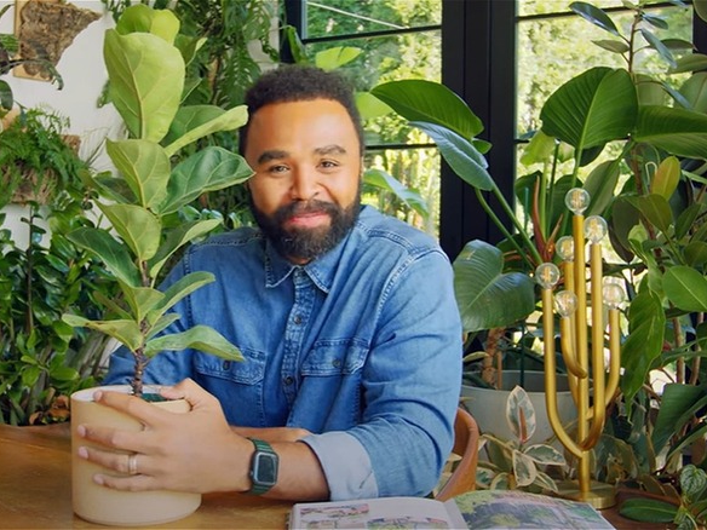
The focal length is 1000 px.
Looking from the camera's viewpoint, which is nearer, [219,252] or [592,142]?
[219,252]

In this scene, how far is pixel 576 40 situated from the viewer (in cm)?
314

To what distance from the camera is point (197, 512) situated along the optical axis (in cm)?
115

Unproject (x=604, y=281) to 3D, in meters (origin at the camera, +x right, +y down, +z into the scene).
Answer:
(0.45, 0.03, 1.82)

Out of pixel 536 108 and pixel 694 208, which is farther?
pixel 536 108

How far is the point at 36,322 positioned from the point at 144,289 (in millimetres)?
1711

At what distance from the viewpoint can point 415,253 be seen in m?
1.53

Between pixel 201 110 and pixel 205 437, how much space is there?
1.22ft

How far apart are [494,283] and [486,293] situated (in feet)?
0.13

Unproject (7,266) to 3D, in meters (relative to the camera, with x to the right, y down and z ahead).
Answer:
(-0.90, 0.00, 2.58)

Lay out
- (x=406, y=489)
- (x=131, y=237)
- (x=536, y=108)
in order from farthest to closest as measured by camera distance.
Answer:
(x=536, y=108), (x=406, y=489), (x=131, y=237)

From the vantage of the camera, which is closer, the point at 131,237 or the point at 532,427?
the point at 131,237

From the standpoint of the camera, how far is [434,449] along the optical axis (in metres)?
1.34

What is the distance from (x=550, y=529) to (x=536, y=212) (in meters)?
1.30

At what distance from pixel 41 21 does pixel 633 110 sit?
1.77m

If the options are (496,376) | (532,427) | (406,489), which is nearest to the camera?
(406,489)

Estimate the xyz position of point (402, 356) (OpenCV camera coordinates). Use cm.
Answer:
(7, 13, 141)

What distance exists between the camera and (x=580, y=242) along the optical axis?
5.78ft

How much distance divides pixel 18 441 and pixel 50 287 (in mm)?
1162

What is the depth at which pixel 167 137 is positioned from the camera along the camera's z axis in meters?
1.18

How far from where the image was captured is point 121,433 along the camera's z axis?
1.06 m

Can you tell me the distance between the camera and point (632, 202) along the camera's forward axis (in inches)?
82.0

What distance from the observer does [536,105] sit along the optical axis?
125 inches
